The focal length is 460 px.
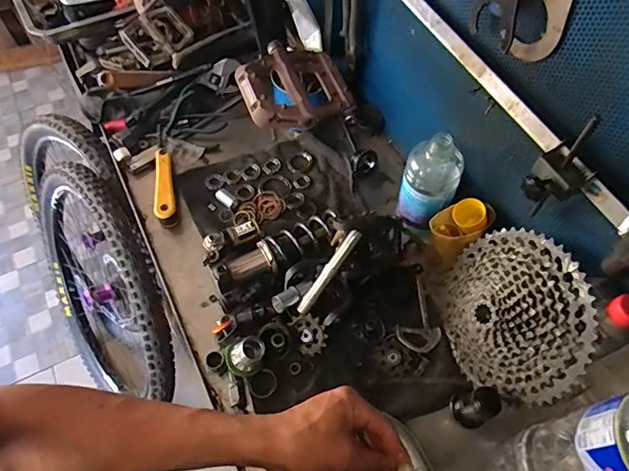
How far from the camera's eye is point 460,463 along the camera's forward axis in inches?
21.80

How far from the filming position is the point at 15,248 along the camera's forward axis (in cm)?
163.5

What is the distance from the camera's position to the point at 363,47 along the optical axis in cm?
73.5

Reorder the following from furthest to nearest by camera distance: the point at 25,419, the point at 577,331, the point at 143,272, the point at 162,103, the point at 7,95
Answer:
the point at 7,95
the point at 143,272
the point at 162,103
the point at 577,331
the point at 25,419

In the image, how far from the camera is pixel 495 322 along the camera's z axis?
20.06 inches

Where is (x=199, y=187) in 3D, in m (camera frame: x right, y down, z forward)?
(-0.181, -0.076, 0.733)

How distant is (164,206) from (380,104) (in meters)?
0.391

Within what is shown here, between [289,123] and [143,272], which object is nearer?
[289,123]

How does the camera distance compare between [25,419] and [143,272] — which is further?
[143,272]

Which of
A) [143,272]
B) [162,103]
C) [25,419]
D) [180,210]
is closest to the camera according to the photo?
[25,419]

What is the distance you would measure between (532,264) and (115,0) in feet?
2.725

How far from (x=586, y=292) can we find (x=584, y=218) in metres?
0.079

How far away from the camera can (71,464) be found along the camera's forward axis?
37.0 centimetres

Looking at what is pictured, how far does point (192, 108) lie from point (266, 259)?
33.5cm

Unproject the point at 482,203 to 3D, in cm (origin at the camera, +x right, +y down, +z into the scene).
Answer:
(21.6, -4.1, 59.7)

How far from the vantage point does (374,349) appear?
60.5 centimetres

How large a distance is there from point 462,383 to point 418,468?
0.120 meters

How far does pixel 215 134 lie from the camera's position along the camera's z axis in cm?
79.5

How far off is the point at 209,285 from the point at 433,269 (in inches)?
12.40

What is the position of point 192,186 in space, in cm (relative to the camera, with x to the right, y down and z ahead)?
(-19.4, -7.8, 73.4)

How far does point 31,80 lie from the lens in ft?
6.923

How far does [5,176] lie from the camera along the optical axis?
181.8 cm

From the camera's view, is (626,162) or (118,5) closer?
(626,162)
